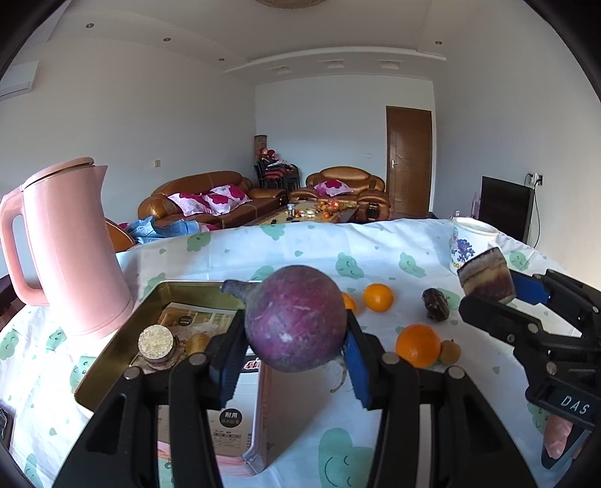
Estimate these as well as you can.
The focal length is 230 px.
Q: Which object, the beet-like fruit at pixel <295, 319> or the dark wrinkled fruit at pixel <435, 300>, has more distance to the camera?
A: The dark wrinkled fruit
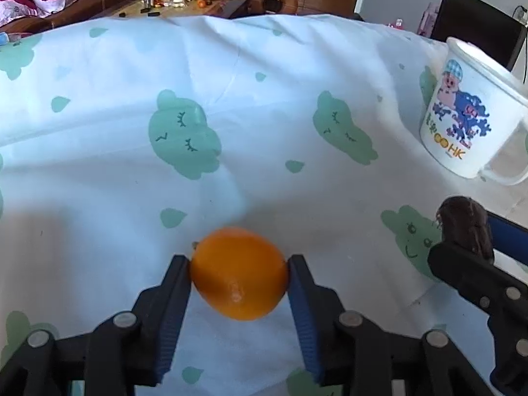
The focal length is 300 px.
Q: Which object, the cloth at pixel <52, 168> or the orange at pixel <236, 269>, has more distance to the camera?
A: The cloth
